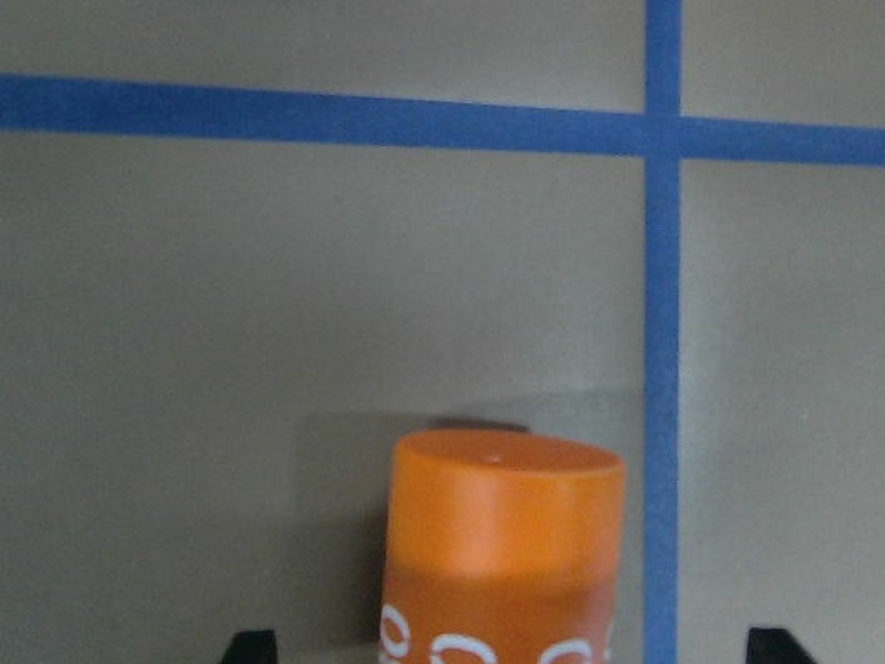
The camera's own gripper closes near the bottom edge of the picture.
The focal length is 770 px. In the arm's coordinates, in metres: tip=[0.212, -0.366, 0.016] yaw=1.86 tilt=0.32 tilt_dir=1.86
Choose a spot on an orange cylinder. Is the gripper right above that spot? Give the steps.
Orange cylinder: pixel (504, 563)
Spot straight below the gripper: (516, 640)
Error right in the image ≈ -0.009 m
Error up in the image ≈ 0.023 m
Image right, in the arm's axes = (cos(yaw), sin(yaw)) = (cos(1.86), sin(1.86)) = (-0.285, 0.958)
Image up, in the arm's axes = (-sin(yaw), cos(yaw)) = (-0.958, -0.285)
Move = error right · image right + error up · image up = -0.009 · (-0.285, 0.958) + 0.023 · (-0.958, -0.285) = (-0.019, -0.015) m
Target = tip + move = (0.212, -0.366) + (-0.019, -0.015) = (0.193, -0.381) m
Length of the move = √((-0.019)² + (-0.015)²) = 0.024 m
Lined up (within 0.02 m)? 0.024 ≥ 0.02, so no
